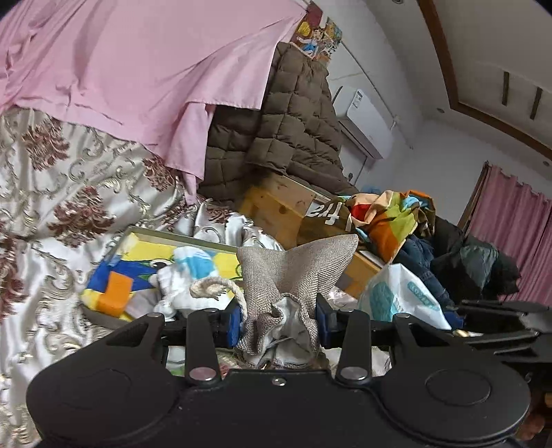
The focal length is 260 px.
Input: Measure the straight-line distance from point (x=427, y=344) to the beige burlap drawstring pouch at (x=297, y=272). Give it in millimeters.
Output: 92 millimeters.
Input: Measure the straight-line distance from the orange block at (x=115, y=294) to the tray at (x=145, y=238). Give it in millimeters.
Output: 216 millimeters.
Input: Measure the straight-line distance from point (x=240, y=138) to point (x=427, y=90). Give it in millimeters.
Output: 2349 millimeters.
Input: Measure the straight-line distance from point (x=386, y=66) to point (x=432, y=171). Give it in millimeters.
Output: 1362 millimeters.
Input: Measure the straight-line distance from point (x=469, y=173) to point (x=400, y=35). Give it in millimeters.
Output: 1676 millimeters.
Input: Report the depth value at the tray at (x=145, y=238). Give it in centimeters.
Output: 51 centimeters.
